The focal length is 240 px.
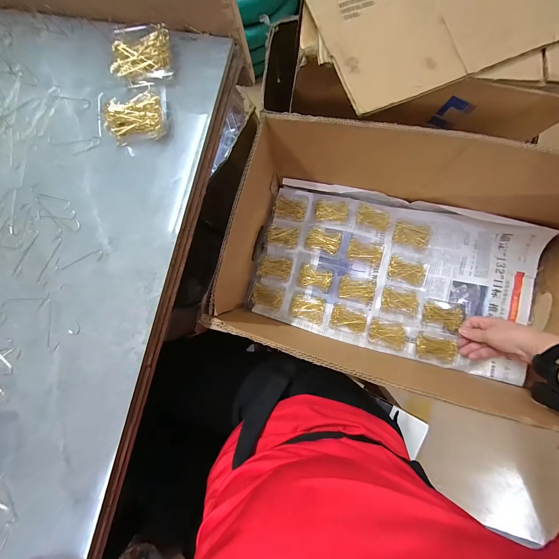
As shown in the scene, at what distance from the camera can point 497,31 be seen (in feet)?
1.143

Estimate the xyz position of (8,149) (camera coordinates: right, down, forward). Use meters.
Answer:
(-0.364, -0.175, 0.321)

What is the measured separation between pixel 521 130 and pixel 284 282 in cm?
55.1

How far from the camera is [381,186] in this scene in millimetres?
464

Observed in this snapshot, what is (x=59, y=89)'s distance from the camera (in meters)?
0.316

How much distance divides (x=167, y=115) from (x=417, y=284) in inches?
20.55

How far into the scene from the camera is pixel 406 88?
1.056 ft

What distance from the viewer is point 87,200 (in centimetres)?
29.9

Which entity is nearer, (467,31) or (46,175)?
(46,175)

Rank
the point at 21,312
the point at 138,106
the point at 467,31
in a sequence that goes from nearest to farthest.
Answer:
the point at 138,106 < the point at 21,312 < the point at 467,31

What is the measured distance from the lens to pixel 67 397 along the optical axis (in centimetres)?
29.3

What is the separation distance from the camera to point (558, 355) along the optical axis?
32.6 centimetres

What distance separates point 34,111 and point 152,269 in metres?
0.278

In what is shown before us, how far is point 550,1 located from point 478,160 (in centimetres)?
27.5

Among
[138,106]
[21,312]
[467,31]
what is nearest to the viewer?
[138,106]

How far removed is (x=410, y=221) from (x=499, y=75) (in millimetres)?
246

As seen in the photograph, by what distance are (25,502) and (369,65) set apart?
71.3cm

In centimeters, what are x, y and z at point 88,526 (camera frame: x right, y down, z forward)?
(-21.9, 28.4, 27.5)

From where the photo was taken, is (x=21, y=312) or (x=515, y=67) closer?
(x=21, y=312)

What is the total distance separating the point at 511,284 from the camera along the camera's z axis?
0.482m

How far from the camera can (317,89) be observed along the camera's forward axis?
1.282 ft

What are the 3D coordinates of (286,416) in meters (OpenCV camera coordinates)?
(0.010, 0.204, 0.356)
